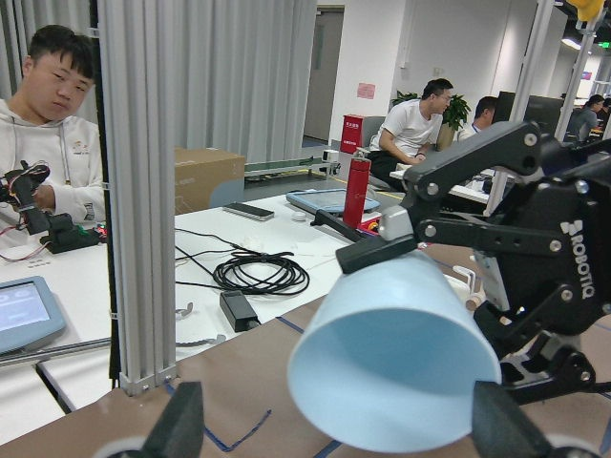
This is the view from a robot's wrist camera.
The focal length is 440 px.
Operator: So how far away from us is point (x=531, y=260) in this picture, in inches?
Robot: Around 9.1 in.
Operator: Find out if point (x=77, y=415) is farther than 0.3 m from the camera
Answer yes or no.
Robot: Yes
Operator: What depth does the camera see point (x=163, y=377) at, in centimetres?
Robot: Approximately 55.2 cm.
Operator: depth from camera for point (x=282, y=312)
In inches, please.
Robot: 36.2 in or so.
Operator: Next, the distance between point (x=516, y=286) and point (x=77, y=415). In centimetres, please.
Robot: approx 50.4 cm
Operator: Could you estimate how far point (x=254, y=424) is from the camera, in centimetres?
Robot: It's 53.1 cm away.
